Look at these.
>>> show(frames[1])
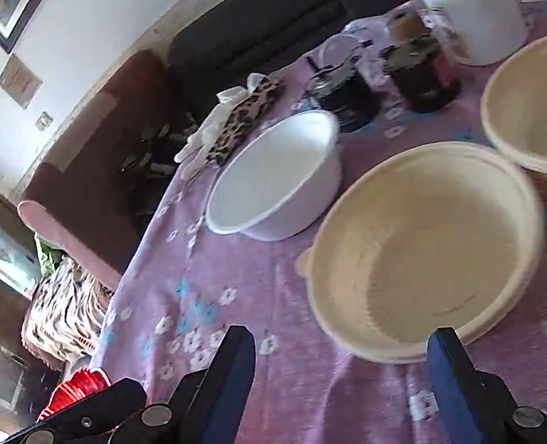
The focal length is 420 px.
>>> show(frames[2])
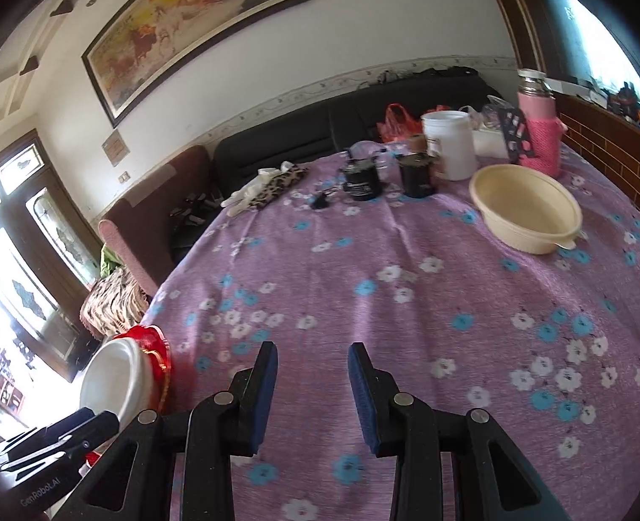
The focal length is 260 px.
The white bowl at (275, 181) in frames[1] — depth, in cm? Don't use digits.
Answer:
Forty-four centimetres
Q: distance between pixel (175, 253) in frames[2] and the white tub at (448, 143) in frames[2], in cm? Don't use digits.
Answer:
One hundred forty-one centimetres
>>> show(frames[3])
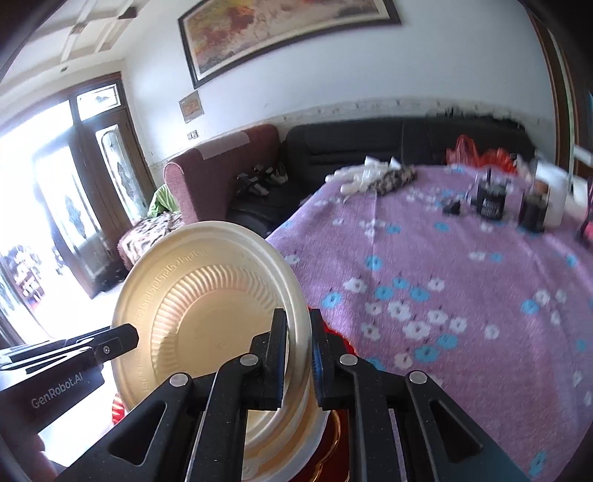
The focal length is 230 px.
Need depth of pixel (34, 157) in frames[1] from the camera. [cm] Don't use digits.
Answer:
Two hundred sixty-seven centimetres
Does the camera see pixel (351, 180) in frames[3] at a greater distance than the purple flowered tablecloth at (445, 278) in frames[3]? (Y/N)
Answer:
Y
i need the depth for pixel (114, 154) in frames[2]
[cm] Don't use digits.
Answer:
One hundred seventy-five centimetres
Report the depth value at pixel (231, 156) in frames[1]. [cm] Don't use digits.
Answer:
Sixty-one centimetres
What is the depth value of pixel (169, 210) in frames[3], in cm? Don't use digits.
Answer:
Two hundred seventeen centimetres
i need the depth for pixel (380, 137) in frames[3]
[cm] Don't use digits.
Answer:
One hundred twenty-one centimetres
